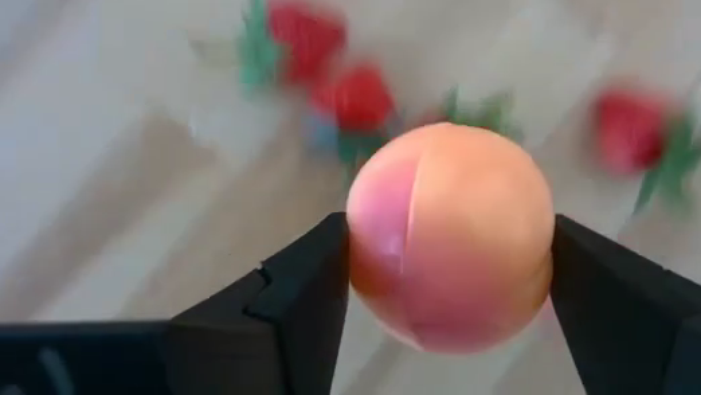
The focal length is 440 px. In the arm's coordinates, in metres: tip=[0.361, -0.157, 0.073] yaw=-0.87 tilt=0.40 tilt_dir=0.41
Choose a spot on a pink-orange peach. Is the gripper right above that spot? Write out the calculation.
Pink-orange peach: pixel (449, 204)
Where the gripper would land: (446, 233)
Error right in the image ≈ -0.002 m
Error up in the image ≈ 0.008 m
Image right, in the arm's axes = (cos(yaw), sin(yaw)) = (cos(-0.87), sin(-0.87)) = (0.645, -0.764)
Image up, in the arm's axes = (-sin(yaw), cos(yaw)) = (0.764, 0.645)
Move = error right * image right + error up * image up = -0.002 * (0.645, -0.764) + 0.008 * (0.764, 0.645) = (0.005, 0.007) m
New position = tip + move = (0.361, -0.157) + (0.005, 0.007) = (0.366, -0.150) m
Length of the move = sqrt(0.005^2 + 0.007^2) = 0.009 m
Lined up (within 0.02 m)? 0.009 < 0.02, so yes
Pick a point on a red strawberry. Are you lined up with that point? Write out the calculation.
Red strawberry: pixel (305, 24)
Where the gripper would land: (446, 233)
Error right in the image ≈ -0.041 m
Error up in the image ≈ 0.072 m
Image right, in the arm's axes = (cos(yaw), sin(yaw)) = (cos(-0.87), sin(-0.87)) = (0.645, -0.764)
Image up, in the arm's axes = (-sin(yaw), cos(yaw)) = (0.764, 0.645)
Move = error right * image right + error up * image up = -0.041 * (0.645, -0.764) + 0.072 * (0.764, 0.645) = (0.029, 0.078) m
New position = tip + move = (0.361, -0.157) + (0.029, 0.078) = (0.390, -0.079) m
Length of the move = sqrt(0.029^2 + 0.078^2) = 0.083 m
Lined up (within 0.02 m)? 0.083 >= 0.02, so no
